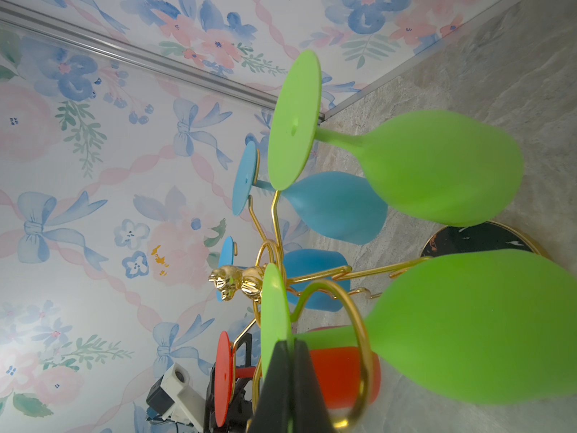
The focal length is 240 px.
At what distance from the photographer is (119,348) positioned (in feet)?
1.96

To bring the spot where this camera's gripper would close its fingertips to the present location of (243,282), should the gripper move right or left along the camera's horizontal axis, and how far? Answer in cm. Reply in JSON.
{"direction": "left", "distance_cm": 3.4}

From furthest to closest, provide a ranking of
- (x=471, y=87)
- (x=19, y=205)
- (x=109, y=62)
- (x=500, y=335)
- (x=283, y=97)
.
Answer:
(x=109, y=62) → (x=19, y=205) → (x=471, y=87) → (x=283, y=97) → (x=500, y=335)

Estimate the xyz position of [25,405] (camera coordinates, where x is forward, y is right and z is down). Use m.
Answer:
(0.536, -0.579, 0.391)

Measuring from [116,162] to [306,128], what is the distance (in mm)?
629

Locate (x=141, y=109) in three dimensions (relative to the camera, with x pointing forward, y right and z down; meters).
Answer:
(0.612, -0.367, -0.253)

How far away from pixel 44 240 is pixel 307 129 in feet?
2.23

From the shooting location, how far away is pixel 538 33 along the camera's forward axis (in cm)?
28.5

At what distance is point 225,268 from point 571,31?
426mm

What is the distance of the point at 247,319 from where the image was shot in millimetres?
736

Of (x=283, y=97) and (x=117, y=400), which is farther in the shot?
(x=117, y=400)

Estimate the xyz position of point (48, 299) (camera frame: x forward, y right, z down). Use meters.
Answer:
(0.536, -0.528, 0.170)

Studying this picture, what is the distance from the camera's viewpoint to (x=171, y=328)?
64.6 centimetres

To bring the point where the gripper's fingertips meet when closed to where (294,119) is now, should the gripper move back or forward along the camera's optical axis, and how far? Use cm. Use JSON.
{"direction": "forward", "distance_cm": 5.2}

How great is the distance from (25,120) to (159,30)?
1.110ft

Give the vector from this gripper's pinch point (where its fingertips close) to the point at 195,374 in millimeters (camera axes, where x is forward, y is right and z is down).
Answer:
(586, -257, 363)

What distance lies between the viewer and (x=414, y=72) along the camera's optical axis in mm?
445

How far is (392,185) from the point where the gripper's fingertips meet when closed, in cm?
12.6

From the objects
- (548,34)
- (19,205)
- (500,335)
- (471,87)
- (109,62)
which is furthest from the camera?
(109,62)

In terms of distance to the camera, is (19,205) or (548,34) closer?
(548,34)

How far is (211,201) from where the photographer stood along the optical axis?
2.240 feet

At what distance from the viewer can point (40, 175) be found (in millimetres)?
529

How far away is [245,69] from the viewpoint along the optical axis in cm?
61.2

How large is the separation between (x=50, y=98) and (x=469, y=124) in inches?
30.38

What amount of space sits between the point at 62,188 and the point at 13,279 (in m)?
0.20

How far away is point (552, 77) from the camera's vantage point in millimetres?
270

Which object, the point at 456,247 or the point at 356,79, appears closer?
the point at 456,247
